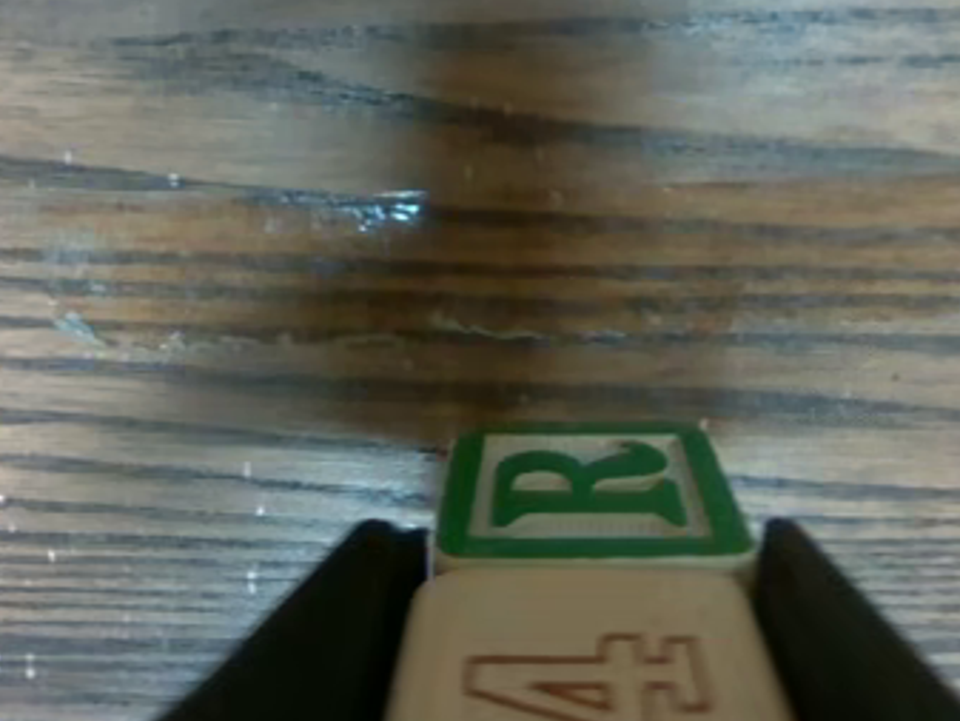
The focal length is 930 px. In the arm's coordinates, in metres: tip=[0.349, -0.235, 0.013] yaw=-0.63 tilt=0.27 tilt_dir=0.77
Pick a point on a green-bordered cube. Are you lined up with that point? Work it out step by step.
Green-bordered cube: at (571, 491)
Spot straight below the gripper: (539, 492)
Gap right in the picture ≈ 0.003 m
Gap up in the picture ≈ 0.010 m
Picture right, in the arm's axes = (cos(yaw), sin(yaw)) = (cos(-0.63), sin(-0.63)) = (0.808, -0.589)
Picture up, in the arm's axes = (-sin(yaw), cos(yaw)) = (0.589, 0.808)
Move = gap right × picture right + gap up × picture up = 0.003 × (0.808, -0.589) + 0.010 × (0.589, 0.808) = (0.008, 0.006) m
Target = tip + move = (0.349, -0.235) + (0.008, 0.006) = (0.357, -0.229) m
Distance to move = √(0.008² + 0.006²) = 0.010 m
Lined up (within 0.02 m)? 0.010 < 0.02, so yes
